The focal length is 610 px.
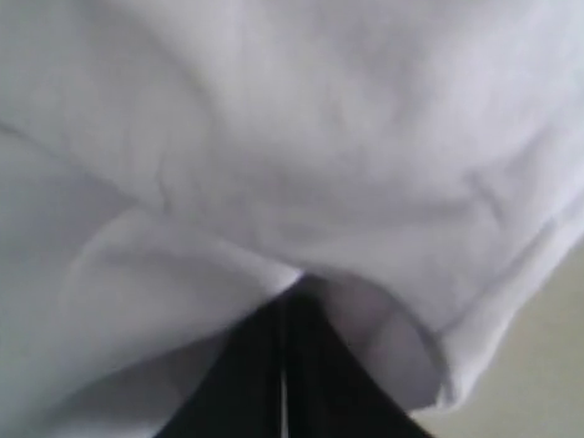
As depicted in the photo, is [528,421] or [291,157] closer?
[291,157]

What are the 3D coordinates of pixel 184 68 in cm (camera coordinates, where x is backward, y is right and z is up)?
(-9.3, -1.7, 2.3)

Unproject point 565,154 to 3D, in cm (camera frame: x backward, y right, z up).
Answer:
(-9.5, 4.2, 1.0)

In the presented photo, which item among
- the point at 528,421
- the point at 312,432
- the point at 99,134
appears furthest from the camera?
the point at 528,421

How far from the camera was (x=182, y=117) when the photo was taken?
0.314ft

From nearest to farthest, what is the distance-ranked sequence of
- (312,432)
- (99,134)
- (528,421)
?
1. (312,432)
2. (99,134)
3. (528,421)

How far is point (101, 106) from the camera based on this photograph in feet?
0.32

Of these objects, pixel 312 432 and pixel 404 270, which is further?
pixel 404 270

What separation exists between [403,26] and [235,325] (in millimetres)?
60

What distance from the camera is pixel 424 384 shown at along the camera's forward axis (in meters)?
0.12

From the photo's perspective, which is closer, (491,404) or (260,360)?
(260,360)

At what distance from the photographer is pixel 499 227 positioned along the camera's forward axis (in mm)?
100

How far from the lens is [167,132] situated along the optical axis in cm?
9.7

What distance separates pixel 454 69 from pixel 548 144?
19 millimetres

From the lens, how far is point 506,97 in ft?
0.30

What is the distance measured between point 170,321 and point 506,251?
0.196 feet

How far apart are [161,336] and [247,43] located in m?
0.06

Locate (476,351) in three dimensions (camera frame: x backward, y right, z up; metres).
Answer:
(-0.110, 0.032, -0.023)

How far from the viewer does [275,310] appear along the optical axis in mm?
110

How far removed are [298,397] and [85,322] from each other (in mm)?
47

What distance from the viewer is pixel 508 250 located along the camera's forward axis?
0.10m

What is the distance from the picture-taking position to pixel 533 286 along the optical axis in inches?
4.17

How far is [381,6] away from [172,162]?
1.58 inches
